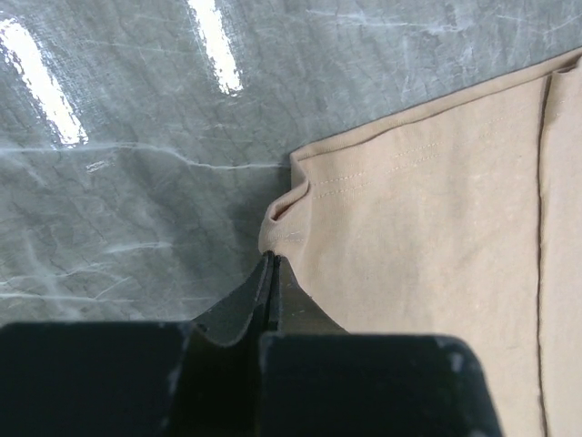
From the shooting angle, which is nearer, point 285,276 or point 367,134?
point 285,276

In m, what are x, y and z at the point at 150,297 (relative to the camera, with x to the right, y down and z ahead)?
(-0.066, 0.036, 0.168)

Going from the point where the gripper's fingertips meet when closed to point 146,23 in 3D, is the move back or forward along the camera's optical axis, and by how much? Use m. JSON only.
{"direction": "back", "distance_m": 0.019}

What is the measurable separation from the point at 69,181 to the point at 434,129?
173 millimetres

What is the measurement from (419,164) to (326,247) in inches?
2.67

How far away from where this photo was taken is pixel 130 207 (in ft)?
0.494

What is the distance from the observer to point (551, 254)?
26.3 cm

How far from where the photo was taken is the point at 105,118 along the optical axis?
13.6 centimetres

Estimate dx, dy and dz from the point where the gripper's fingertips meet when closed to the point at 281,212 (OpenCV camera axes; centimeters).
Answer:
(0.2, -2.2, 2.0)

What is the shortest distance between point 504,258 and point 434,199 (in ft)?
0.282

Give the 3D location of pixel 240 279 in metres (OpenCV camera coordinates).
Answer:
(-0.025, 0.030, 0.181)

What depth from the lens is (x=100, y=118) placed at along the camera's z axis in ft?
0.445

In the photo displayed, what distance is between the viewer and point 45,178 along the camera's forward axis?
136 mm

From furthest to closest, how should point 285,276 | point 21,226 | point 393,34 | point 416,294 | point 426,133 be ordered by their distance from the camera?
point 416,294
point 426,133
point 393,34
point 21,226
point 285,276

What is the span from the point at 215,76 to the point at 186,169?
0.132 feet

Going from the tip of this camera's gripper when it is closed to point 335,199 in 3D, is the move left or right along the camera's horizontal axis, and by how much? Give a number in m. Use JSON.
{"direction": "right", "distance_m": 0.029}

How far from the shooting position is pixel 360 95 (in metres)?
0.168

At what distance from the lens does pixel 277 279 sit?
113 mm

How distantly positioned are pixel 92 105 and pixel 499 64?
0.200 m

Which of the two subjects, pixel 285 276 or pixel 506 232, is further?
pixel 506 232

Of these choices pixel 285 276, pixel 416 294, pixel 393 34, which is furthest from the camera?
pixel 416 294

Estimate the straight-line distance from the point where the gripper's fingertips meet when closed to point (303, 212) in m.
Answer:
0.034

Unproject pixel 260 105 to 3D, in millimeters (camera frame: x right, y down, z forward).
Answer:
(-13, -50, 154)

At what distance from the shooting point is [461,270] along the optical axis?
0.235 meters

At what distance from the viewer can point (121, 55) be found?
0.131m

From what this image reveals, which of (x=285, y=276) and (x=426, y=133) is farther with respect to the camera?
(x=426, y=133)

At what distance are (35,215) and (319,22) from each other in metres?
0.140
